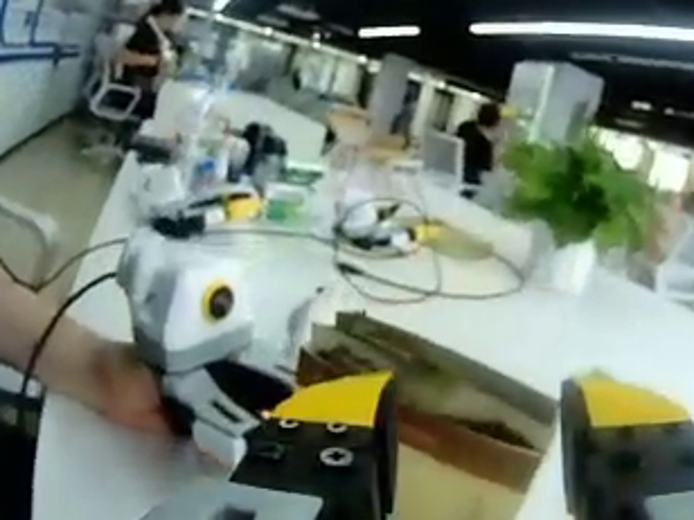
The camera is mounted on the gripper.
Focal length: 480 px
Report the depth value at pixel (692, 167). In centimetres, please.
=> 421.0
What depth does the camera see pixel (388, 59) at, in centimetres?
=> 532.6
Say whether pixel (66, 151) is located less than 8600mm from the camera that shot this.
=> yes
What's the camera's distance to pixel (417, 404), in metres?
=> 0.213
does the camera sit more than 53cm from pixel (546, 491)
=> no
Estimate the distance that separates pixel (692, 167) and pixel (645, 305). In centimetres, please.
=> 463.9
